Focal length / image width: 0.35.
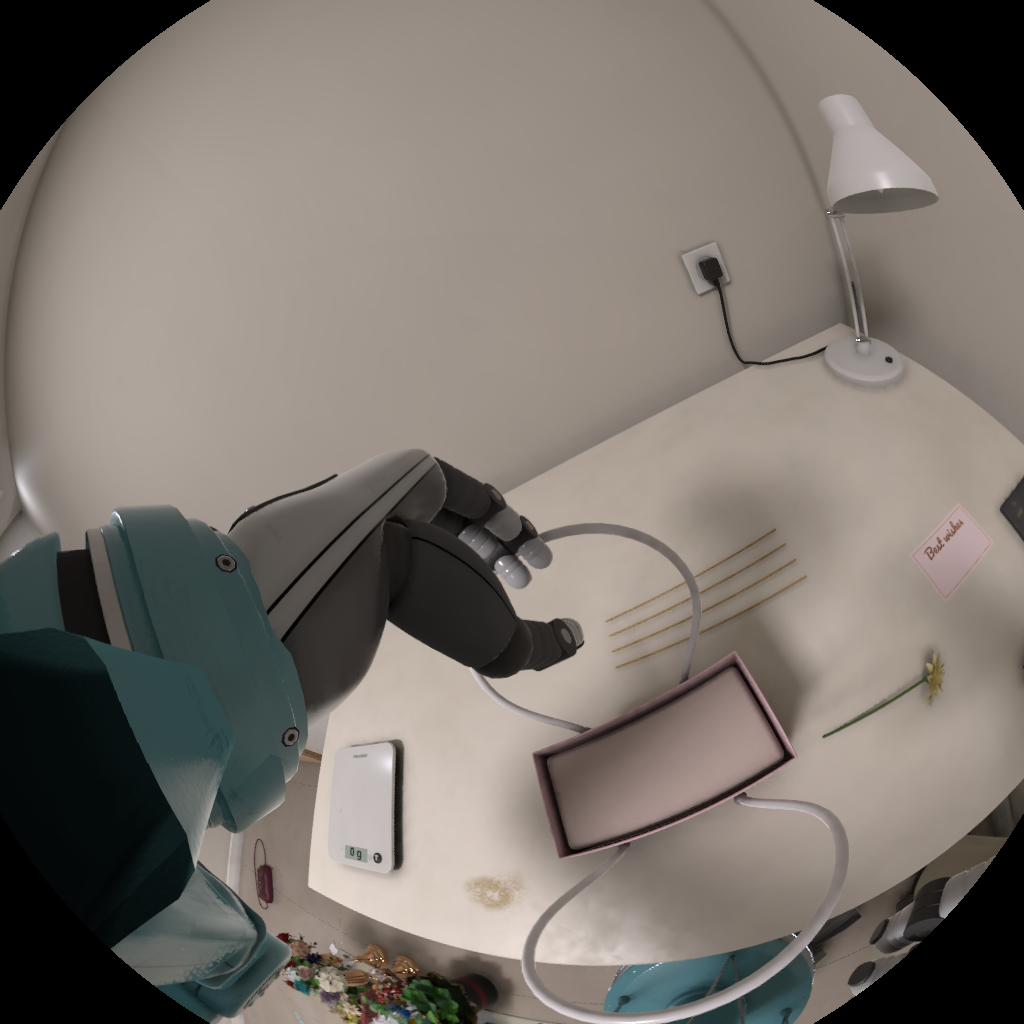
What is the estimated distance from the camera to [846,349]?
407 millimetres

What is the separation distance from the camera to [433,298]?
21.21 inches

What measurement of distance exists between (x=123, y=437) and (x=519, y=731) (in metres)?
1.323

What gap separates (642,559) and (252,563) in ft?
1.544

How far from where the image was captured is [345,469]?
76.2cm

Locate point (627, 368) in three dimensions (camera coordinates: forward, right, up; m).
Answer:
(0.636, 0.225, 0.280)

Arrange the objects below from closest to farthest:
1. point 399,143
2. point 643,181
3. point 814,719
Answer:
point 814,719, point 399,143, point 643,181

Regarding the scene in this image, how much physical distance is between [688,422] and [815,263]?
52.4 centimetres

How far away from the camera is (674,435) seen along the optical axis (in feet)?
1.900

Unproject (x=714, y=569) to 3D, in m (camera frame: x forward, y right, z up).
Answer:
(0.387, 0.248, -0.071)

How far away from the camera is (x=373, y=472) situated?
96mm

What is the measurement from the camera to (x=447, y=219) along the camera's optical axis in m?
0.446

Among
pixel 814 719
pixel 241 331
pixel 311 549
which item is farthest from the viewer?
pixel 241 331

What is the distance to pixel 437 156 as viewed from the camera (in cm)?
36.6

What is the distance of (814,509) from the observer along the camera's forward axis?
0.340 meters

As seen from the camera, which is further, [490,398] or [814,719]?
[490,398]

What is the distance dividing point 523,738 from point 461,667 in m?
0.166

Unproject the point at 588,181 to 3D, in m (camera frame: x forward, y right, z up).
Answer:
(0.403, 0.126, 0.546)

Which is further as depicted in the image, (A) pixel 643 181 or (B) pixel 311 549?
(A) pixel 643 181

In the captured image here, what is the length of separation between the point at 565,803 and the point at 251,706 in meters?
0.286

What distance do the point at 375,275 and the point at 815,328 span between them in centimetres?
93.8

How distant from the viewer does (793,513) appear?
1.175 ft

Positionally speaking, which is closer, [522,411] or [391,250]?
[391,250]
